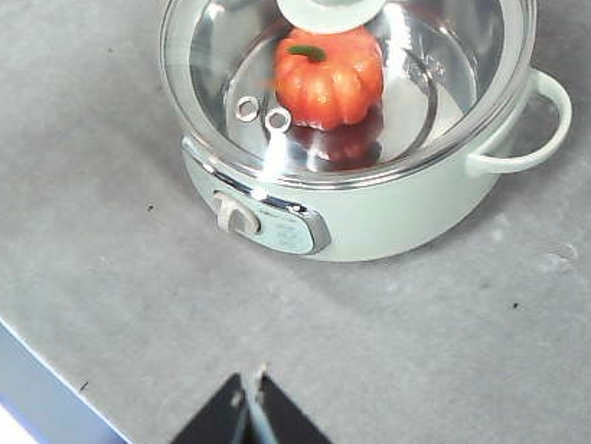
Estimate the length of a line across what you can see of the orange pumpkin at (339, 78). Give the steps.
Actual size ≈ 7.5 cm
Endpoints: (276, 81), (383, 76)
Apparent size = √((383 − 276)² + (81 − 76)²) = 107 px
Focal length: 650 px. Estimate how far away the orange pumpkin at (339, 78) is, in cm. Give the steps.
Depth = focal length × actual size / apparent size = 650 × 7.5 / 107 = 45.6 cm
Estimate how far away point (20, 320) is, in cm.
54.2
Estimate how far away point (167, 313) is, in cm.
52.1
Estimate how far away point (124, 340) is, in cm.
51.9
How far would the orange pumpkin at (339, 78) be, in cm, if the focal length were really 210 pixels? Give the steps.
Depth = focal length × actual size / apparent size = 210 × 7.5 / 107 = 14.7 cm
